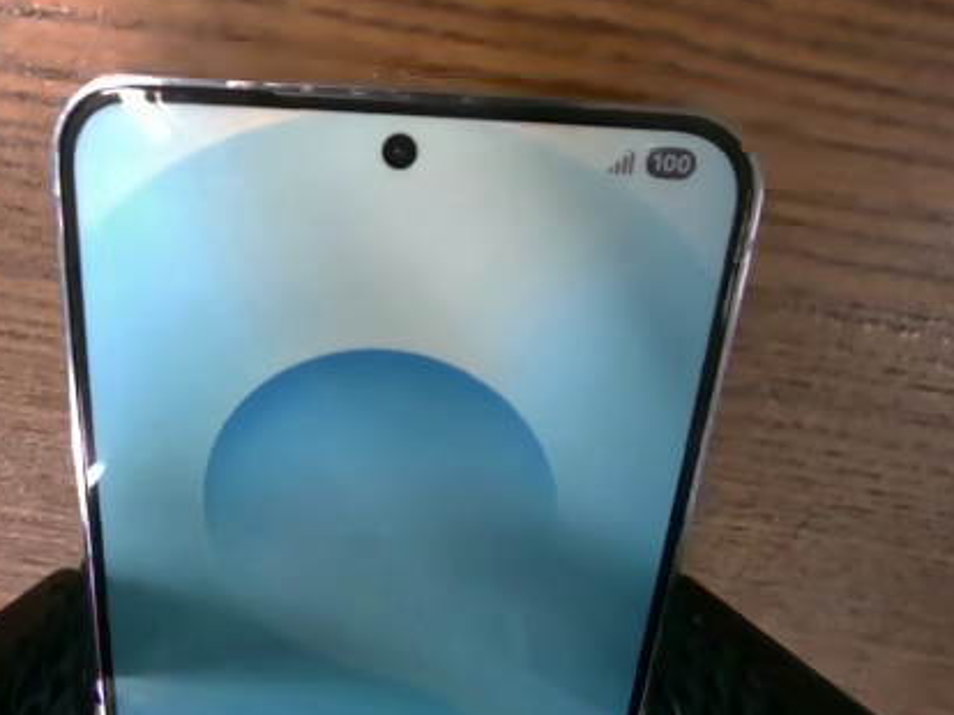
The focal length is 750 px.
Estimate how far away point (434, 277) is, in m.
0.074
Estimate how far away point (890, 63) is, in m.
0.076
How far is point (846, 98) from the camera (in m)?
0.077
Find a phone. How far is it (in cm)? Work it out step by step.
Pixel: (402, 280)
Endpoints: (74, 418), (708, 418)
Span in the image = 708 - 74 = 634 px
True span ≈ 6.8 cm
Depth = focal length · true span / span in the image = 750 · 6.8 / 634 = 8.0 cm
